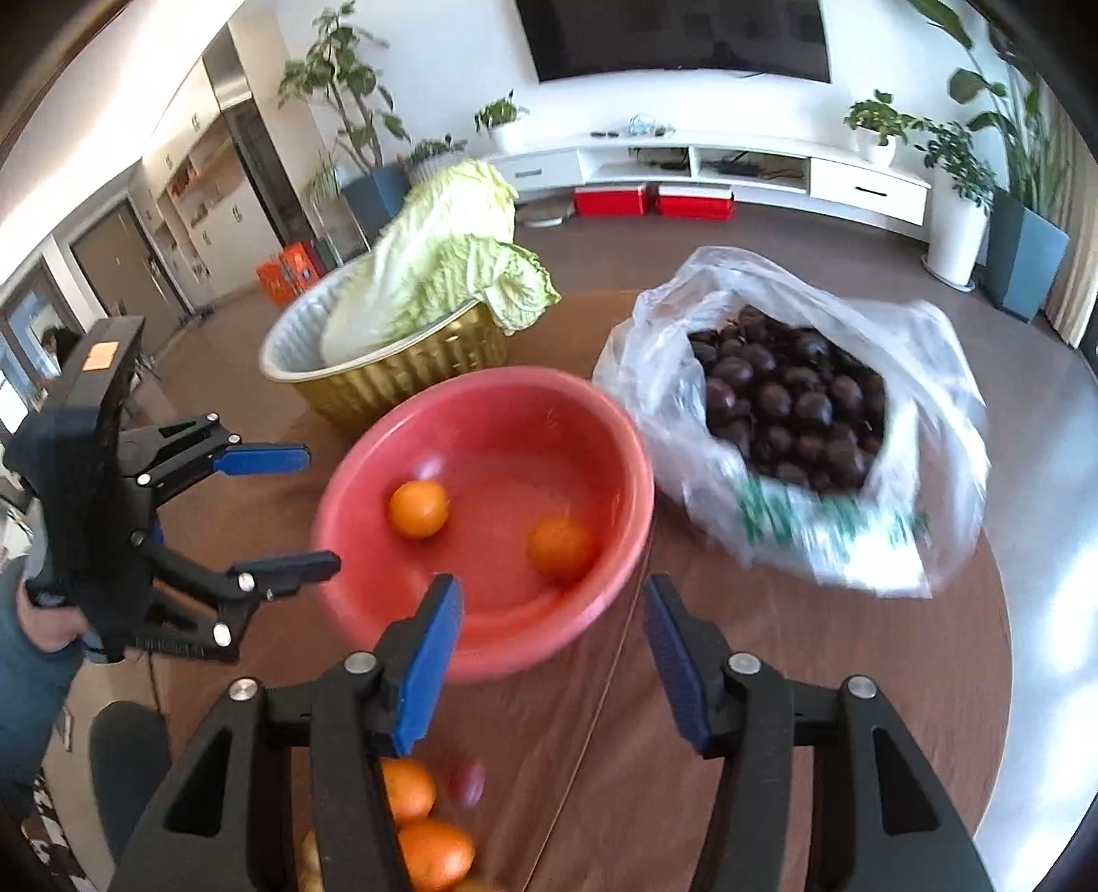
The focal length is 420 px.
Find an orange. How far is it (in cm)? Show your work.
Position in the image: (417, 506)
Endpoints: (418, 480), (418, 538)
Size in pixels = 538 - 480 = 58 px
True size ~ 3.7 cm
Depth = focal length * true size / size in pixels = 420 * 3.7 / 58 = 26.8 cm
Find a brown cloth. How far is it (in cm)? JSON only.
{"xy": [592, 794], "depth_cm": 16.1}
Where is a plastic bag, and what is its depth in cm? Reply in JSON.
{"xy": [897, 537], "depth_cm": 17.4}
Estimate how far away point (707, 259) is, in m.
0.251
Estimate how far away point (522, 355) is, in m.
0.379
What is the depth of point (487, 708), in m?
0.199
